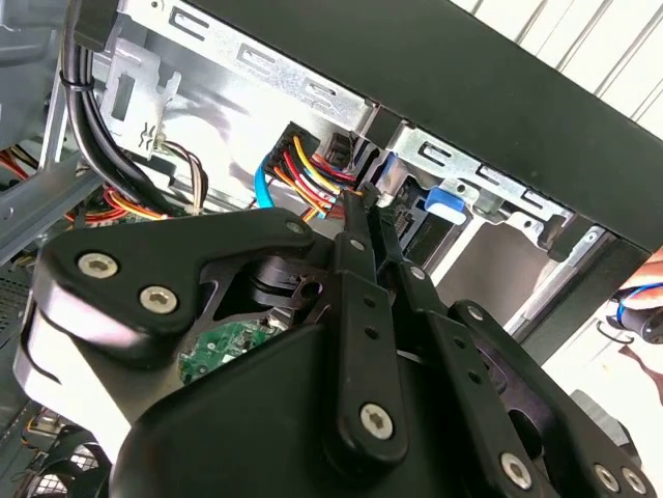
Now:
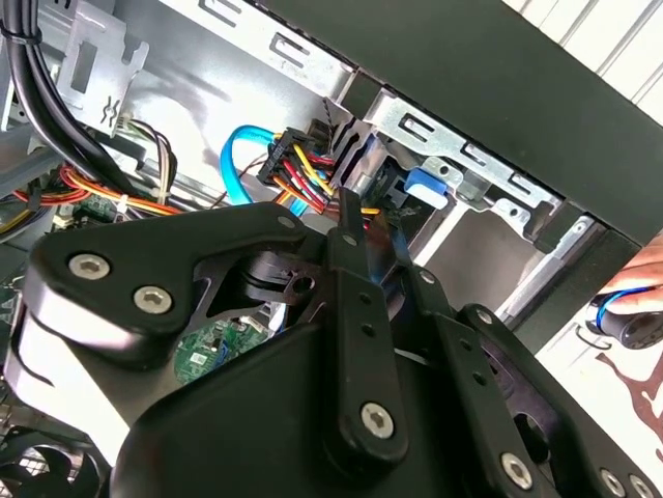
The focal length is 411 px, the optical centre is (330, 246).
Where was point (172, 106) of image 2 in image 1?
[201, 125]
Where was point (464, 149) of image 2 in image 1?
[479, 171]
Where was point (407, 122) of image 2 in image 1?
[426, 150]
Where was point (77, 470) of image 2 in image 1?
hidden
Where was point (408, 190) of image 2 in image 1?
[428, 208]
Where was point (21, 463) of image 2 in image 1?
[72, 459]
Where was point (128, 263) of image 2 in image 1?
on the gripper
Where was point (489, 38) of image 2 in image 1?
[499, 73]
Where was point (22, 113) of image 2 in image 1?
[68, 141]
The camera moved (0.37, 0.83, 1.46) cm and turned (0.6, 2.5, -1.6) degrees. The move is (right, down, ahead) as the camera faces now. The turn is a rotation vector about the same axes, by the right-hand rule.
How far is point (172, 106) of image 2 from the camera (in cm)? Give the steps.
In image 1: (201, 125)
Lens distortion: small
Corrected for the turn = (201, 125) rotated by (-0.6, -2.5, 1.6) degrees = (185, 124)
Parallax in y = 124 − 106 = 18 px
Pixels from centre = 124 − 246 = -122 px
Depth = (focal length × move down − pixels from centre × move ahead) ÷ parallax = (411 × 0.83 − (-122) × 1.46) ÷ 18 = (341.13 − (-178.12)) ÷ 18 = 519.25 ÷ 18 = 28.8 cm
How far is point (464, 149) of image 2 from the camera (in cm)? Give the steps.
In image 1: (479, 171)
Lens distortion: small
Corrected for the turn = (479, 171) rotated by (-0.6, -2.5, 1.6) degrees = (461, 180)
Parallax in y = 180 − 149 = 31 px
Pixels from centre = 180 − 246 = -66 px
Depth = (focal length × move down − pixels from centre × move ahead) ÷ parallax = (411 × 0.83 − (-66) × 1.46) ÷ 31 = (341.13 − (-96.36)) ÷ 31 = 437.49 ÷ 31 = 14.1 cm
